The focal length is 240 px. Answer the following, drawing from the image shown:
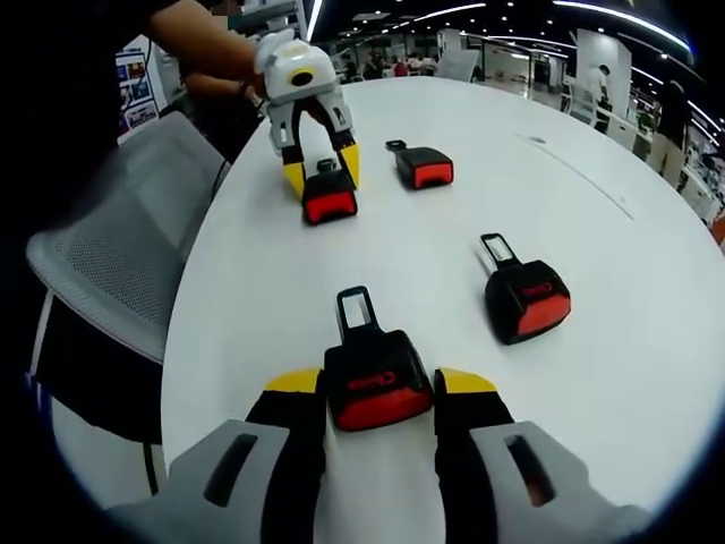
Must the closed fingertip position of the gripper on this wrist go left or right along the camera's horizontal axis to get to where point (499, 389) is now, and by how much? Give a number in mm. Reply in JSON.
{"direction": "right", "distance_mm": 70}

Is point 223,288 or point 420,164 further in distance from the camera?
point 420,164

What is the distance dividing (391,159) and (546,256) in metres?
0.240

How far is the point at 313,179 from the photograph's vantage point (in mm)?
242

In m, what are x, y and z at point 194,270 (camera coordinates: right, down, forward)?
(-0.198, 0.006, 0.216)

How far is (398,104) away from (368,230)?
0.600 m

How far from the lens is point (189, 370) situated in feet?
0.448

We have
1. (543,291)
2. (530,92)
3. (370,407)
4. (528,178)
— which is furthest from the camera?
(530,92)

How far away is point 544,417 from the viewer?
0.090 metres

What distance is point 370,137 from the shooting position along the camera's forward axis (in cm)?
39.5

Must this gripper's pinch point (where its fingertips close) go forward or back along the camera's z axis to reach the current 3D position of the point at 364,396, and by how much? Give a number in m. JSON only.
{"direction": "back", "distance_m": 0.030}

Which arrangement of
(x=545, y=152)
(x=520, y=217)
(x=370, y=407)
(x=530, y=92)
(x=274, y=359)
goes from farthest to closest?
(x=530, y=92), (x=545, y=152), (x=520, y=217), (x=274, y=359), (x=370, y=407)

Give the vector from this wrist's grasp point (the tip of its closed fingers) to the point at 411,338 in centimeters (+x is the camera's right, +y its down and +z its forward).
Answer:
(2.1, -1.7, 1.6)

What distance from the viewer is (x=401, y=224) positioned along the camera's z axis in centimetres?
21.4

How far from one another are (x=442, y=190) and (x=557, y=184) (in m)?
0.183

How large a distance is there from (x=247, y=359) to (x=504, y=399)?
0.548 ft

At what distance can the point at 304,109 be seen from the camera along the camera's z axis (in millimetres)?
247

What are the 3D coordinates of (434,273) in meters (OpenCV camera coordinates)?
(0.047, 0.006, 0.173)

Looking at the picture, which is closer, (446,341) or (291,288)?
(446,341)

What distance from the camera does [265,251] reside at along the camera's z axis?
217 millimetres

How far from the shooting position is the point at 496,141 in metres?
0.348

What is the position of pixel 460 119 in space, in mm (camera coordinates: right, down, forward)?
(206, -333, 447)

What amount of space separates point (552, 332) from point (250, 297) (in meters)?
0.231

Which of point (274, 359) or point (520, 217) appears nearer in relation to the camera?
point (274, 359)

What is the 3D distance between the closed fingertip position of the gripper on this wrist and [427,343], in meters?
0.036

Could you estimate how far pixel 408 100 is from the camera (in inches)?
25.19

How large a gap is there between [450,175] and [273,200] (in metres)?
0.218
